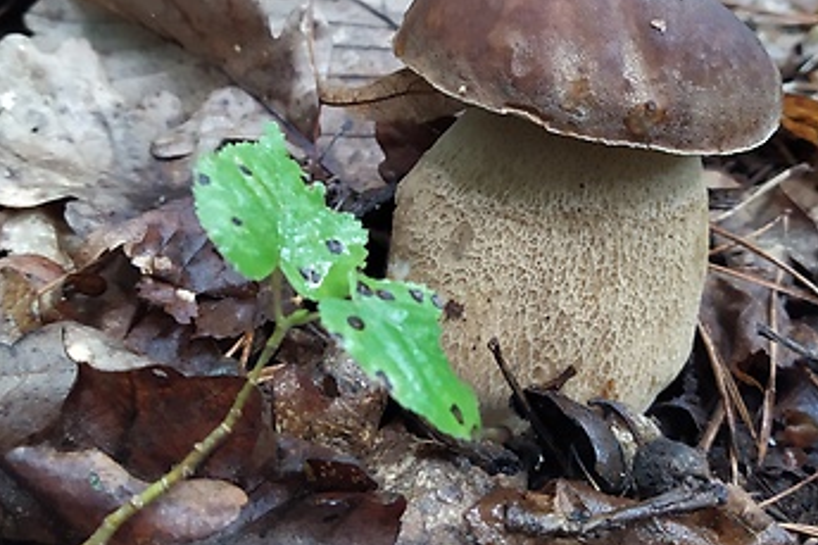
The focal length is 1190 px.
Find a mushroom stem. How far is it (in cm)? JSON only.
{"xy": [557, 255], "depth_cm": 28.0}
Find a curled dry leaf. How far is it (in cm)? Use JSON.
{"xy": [628, 539], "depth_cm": 24.5}
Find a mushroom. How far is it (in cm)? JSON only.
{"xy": [571, 160], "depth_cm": 27.9}
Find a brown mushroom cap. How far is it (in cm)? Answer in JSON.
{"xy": [590, 51], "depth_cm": 25.1}
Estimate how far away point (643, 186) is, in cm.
28.3
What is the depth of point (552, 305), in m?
0.280
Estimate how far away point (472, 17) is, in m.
0.258
